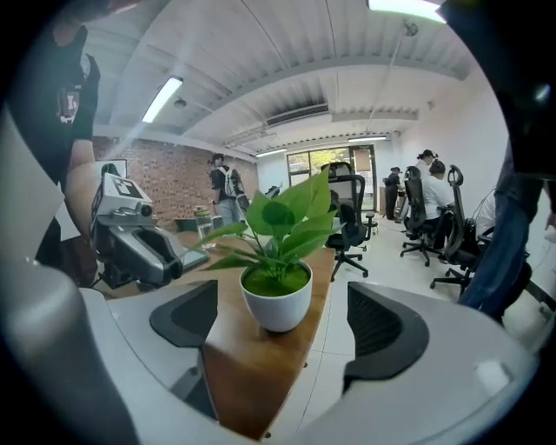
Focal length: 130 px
point (392, 197) observed depth: 3.0 m
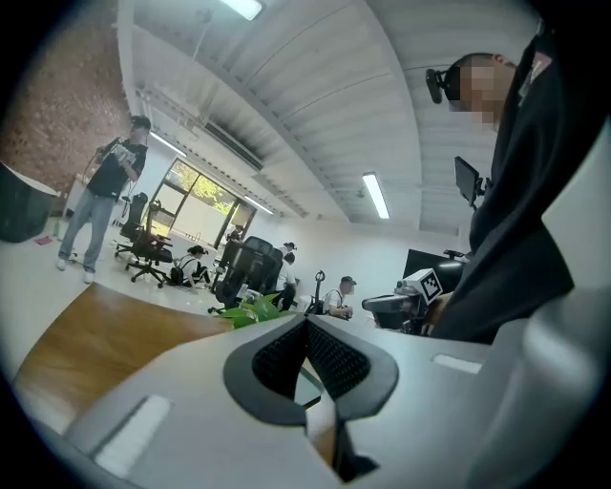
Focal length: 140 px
the leaves at (250, 310) observed depth: 0.3 m
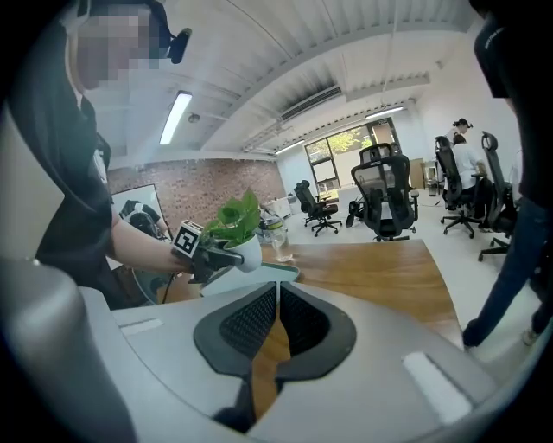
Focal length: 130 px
the pot at (245, 253) observed depth: 0.3 m
